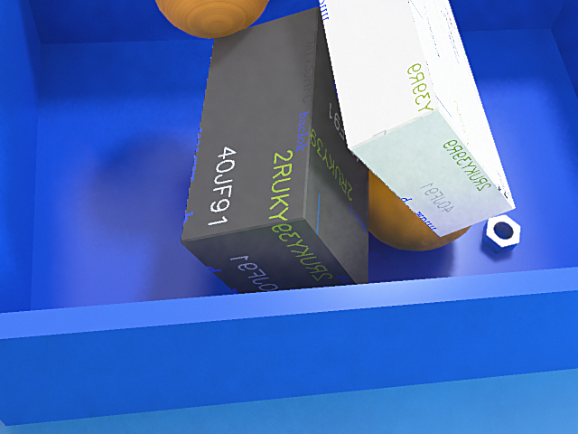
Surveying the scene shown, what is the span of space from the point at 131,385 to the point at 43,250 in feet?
0.385

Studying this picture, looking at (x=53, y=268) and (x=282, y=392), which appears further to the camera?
(x=53, y=268)

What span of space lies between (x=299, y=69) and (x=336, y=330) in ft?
0.408

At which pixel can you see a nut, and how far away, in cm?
[505, 228], 45.8 cm

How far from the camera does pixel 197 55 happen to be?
0.507m

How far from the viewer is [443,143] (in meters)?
0.304

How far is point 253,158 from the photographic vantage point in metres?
0.339

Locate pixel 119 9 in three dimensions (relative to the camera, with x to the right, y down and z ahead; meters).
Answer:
(-0.108, -0.132, 0.481)

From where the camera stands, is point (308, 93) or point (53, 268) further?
point (53, 268)

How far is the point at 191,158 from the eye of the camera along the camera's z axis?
467 mm

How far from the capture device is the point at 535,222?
467 millimetres

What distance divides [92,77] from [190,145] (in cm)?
8.2

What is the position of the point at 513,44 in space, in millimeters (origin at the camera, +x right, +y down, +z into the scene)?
(160, -123, 540)

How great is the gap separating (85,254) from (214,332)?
0.154 meters

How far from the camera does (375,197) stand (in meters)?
0.403

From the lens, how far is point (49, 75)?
487 millimetres

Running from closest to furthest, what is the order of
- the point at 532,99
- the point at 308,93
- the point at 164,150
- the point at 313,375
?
the point at 308,93 → the point at 313,375 → the point at 164,150 → the point at 532,99

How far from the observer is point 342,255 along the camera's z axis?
1.127 feet
